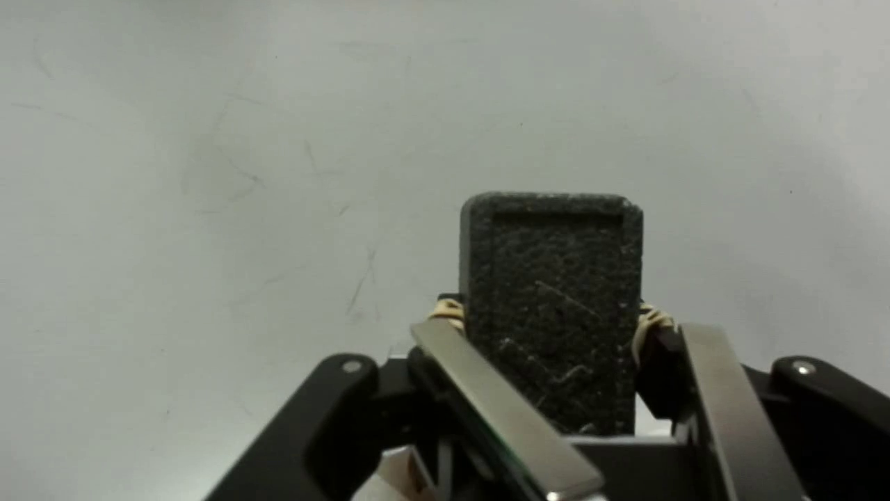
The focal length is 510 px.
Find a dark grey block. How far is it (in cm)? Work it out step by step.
Pixel: (551, 245)
Edge pixels: (466, 311), (636, 315)
Size in pixels = √((636 − 466)² + (315 − 311)²) = 170 px
Actual size ≈ 4.8 cm
Distance from the camera = focal length × actual size ÷ size in pixels = 510 × 4.8 ÷ 170 = 14.4 cm
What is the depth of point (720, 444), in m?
0.08
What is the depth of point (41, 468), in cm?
22.0
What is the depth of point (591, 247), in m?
0.14
